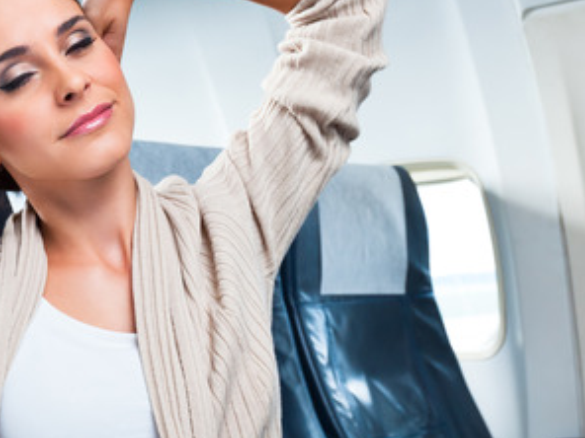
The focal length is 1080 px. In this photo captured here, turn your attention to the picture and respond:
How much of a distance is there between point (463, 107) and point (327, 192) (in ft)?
3.12

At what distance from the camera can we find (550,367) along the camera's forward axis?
3499 millimetres

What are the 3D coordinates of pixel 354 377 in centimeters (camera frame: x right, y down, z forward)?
(15, 40, 270)

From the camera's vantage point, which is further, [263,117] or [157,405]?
[263,117]

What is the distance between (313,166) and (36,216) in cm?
41

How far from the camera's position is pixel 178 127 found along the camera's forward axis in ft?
14.1

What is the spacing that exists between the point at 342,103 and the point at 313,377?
1.09 metres

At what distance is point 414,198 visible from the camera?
10.1 ft

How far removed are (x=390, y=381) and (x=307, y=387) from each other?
364 mm

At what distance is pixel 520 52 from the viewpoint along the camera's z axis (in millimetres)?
3339

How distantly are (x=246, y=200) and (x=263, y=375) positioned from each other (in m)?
0.28

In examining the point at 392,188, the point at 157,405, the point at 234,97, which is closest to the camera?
the point at 157,405

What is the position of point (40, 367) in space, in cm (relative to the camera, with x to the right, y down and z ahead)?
(-31, 18, 129)

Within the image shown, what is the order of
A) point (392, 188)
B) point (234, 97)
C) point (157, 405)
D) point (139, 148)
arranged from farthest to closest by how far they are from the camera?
point (234, 97) > point (392, 188) > point (139, 148) > point (157, 405)

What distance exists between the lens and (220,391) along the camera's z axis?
4.40ft

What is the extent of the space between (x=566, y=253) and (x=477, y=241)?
0.37 metres

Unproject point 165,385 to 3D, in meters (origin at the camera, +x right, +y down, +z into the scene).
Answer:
(-0.16, 0.20, 1.30)

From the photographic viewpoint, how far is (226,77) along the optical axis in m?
4.08

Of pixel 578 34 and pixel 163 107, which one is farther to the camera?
pixel 163 107

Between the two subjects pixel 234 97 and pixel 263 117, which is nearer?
pixel 263 117

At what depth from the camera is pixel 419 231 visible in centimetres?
307

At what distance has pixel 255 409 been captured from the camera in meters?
1.37

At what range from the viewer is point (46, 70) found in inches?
52.9
